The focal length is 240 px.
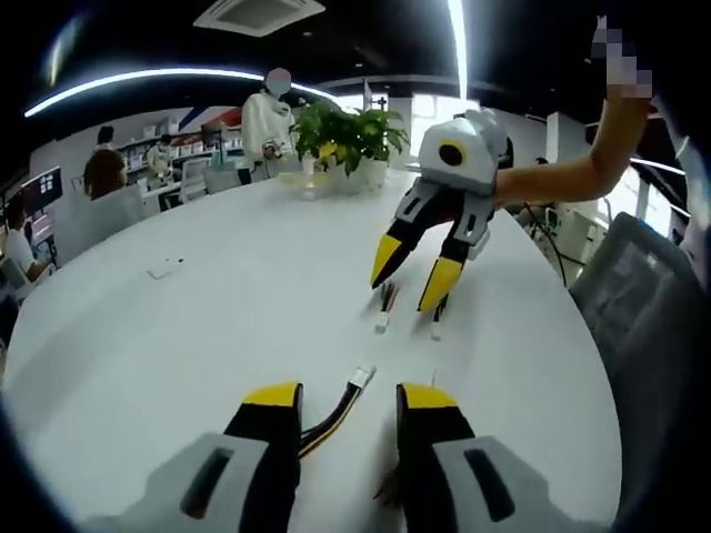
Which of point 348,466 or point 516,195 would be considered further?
point 516,195

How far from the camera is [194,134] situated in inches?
155.98

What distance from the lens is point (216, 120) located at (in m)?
4.212

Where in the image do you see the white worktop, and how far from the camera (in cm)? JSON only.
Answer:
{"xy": [222, 300], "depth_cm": 22.8}

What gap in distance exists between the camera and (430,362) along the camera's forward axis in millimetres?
168

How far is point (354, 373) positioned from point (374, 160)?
0.652 m

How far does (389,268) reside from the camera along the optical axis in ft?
0.707

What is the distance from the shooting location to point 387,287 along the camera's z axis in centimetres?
26.0

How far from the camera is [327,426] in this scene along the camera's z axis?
12.1 cm

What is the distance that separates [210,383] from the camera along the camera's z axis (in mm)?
138

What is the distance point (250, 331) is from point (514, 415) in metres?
0.227

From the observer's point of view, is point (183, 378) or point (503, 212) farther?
point (503, 212)

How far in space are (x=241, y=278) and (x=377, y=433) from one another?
237 millimetres

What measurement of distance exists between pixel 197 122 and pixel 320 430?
6714mm

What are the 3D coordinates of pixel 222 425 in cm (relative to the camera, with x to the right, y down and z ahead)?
(-8.5, 9.8, 11.0)

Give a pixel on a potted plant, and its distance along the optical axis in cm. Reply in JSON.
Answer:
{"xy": [347, 136], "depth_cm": 59.7}

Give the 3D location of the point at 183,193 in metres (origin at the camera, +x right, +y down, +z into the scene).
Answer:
(-2.002, -0.949, 2.097)

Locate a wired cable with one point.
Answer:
(333, 416)

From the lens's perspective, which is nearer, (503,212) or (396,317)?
(396,317)

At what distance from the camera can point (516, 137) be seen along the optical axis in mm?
3564
